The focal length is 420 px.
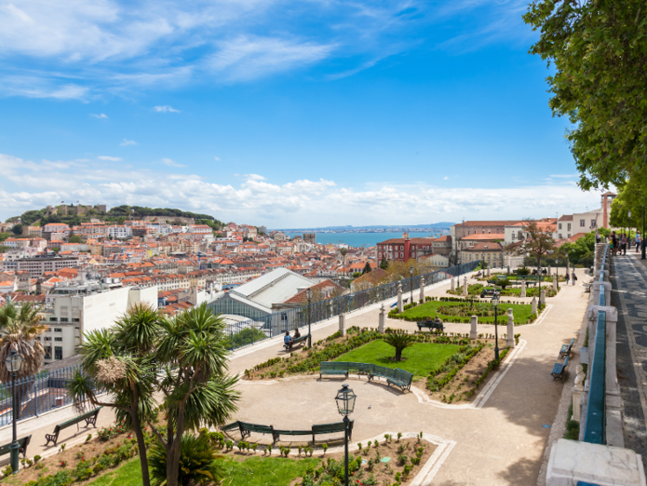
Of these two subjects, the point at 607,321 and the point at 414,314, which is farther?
the point at 414,314

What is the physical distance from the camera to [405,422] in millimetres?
11619

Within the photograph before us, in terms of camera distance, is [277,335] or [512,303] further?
[512,303]

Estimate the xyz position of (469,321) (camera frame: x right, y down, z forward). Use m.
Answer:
(8.50, 4.58, 24.70)

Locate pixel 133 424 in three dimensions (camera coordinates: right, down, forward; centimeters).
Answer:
(-377, 359, 843)

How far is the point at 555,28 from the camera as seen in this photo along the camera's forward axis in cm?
982

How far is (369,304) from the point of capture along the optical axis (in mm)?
30360

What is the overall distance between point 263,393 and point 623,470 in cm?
1318

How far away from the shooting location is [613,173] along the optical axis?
11.5 meters

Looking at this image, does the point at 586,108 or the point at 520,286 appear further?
the point at 520,286

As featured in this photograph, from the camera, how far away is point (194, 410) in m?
7.94

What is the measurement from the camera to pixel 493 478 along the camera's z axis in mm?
8430

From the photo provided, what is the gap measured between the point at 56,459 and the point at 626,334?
15060 mm

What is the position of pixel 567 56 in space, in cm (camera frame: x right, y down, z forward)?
(520, -398, 904)

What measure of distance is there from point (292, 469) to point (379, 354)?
941cm

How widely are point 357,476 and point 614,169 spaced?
10.0 meters

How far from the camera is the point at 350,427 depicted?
10394mm

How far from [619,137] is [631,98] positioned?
85 cm

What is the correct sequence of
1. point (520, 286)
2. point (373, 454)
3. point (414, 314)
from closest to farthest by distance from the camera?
point (373, 454)
point (414, 314)
point (520, 286)

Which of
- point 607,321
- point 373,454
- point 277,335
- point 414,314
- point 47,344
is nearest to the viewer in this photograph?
point 607,321

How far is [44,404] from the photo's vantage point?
13523mm

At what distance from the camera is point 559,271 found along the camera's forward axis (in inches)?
1894

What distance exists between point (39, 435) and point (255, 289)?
50.3 meters
